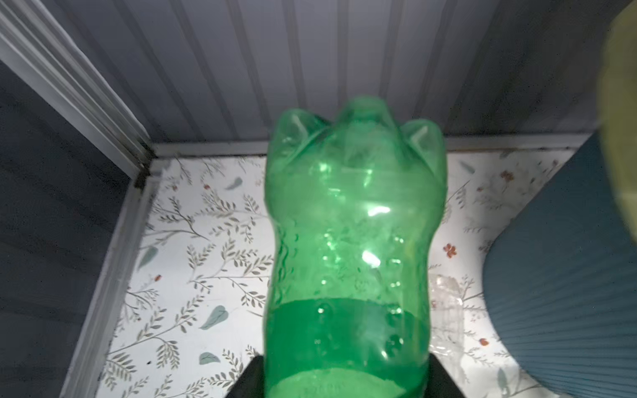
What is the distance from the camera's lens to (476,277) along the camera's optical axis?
323 mm

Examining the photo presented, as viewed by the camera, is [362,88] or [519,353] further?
[362,88]

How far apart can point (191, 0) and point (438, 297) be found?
399 millimetres

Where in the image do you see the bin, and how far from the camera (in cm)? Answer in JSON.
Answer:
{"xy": [592, 307], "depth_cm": 16.5}

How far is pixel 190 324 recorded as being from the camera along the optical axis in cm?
32.5

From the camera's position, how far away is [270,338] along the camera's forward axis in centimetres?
7.4

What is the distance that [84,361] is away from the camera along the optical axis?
0.354 m

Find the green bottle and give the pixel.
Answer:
[347,241]

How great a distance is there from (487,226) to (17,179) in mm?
537

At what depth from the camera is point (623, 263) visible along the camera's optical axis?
140mm

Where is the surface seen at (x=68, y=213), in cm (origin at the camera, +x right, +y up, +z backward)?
(-30.6, -1.8, -37.3)

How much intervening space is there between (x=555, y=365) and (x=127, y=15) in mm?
524

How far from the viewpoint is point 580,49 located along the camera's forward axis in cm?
32.2

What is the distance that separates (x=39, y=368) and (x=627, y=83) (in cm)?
53.1

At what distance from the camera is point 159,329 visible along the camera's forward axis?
325mm

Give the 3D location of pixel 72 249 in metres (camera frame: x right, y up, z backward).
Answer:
(-0.305, -0.059, -0.375)

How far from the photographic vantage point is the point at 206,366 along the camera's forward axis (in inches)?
11.93

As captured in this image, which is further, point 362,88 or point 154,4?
point 362,88

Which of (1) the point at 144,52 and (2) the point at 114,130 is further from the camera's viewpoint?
(2) the point at 114,130
